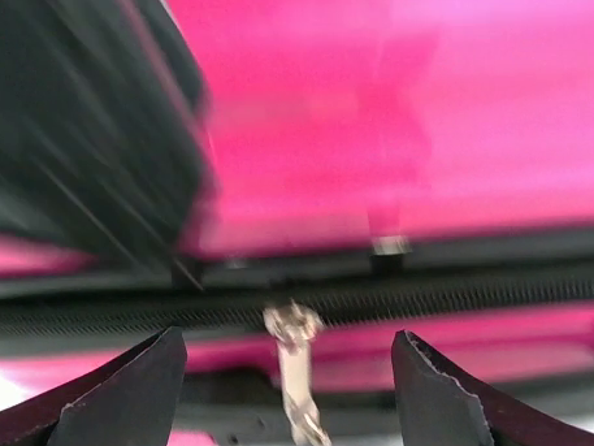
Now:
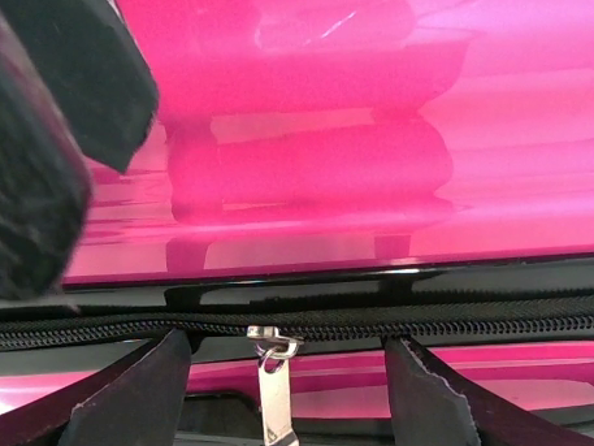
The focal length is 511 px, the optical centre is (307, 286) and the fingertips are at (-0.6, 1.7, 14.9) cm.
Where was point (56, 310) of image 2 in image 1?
[71, 295]
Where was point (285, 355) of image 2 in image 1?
[304, 328]
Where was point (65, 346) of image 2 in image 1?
[76, 332]
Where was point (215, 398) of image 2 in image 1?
[229, 375]
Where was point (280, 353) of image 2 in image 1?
[297, 330]
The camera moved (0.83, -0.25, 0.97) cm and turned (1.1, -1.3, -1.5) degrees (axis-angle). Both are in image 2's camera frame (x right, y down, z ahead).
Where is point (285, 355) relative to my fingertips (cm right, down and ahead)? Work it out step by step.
Match in image 1: (304, 328)
Lens distortion: small
Without the rotation = (304, 328) rotated by (-1.1, 1.3, 1.5) degrees = (314, 338)
Parallax in x = 314 - 285 = 29 px
Pixels from centre = 314 - 307 = 7 px
Depth = (focal length × move right - pixels from centre × move ahead) / parallax = (511 × 0.83 - 7 × 0.97) / 29 = (424.13 - 6.79) / 29 = 417.34 / 29 = 14.4 cm
Right of the camera = (x - centre x) × depth / focal length = (285 - 307) × 14.4 / 511 = -0.6 cm
Down from the camera = (y - centre y) × depth / focal length = (355 - 286) × 14.4 / 511 = 1.9 cm
From the fingertips = (right, down, depth) - fingertips = (-0.6, 1.9, 14.4) - (-0.6, 1.7, 14.9) = (0.0, 0.2, -0.5) cm
Would closing now pinch that exact spot? yes
